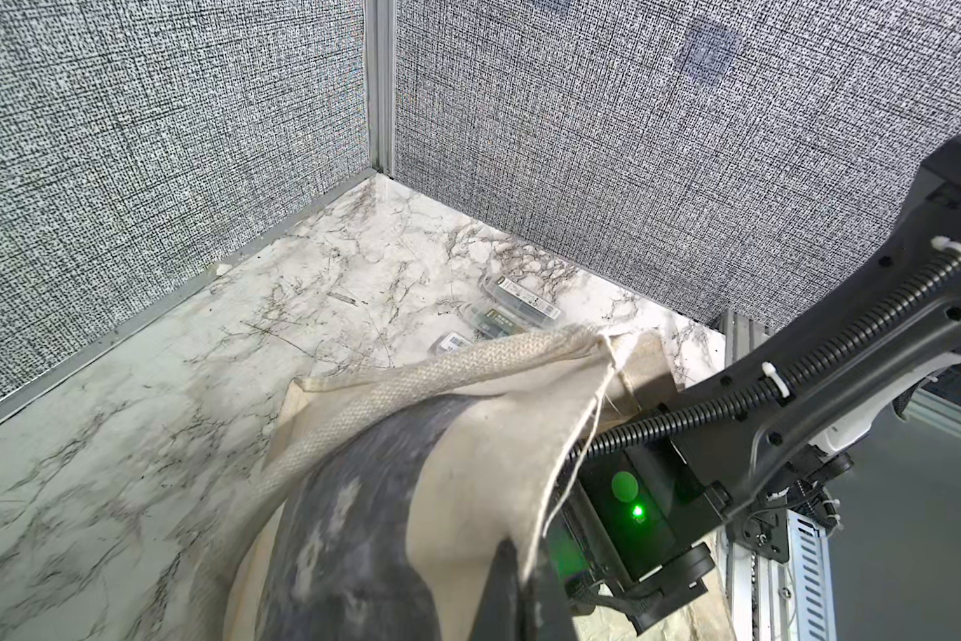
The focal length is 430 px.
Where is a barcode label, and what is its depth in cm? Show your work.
Location: (508, 286)
Endpoints: (500, 280), (558, 315)
Span in the image = √((558 - 500)² + (315 - 280)²) = 68 px
True span ≈ 10.6 cm
Distance = focal length × true span / span in the image = 430 × 10.6 / 68 = 67.0 cm
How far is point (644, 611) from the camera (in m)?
0.215
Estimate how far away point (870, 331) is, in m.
0.188
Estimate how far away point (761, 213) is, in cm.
63.0
